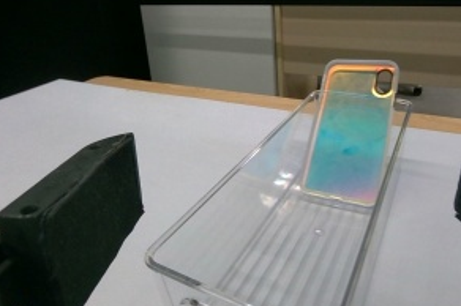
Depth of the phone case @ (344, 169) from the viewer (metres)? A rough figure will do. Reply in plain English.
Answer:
The phone case @ (344, 169) lies at roughly 0.32 m from the camera.
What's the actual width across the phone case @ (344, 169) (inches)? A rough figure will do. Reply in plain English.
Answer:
In reality, the phone case @ (344, 169) is 3 in wide.
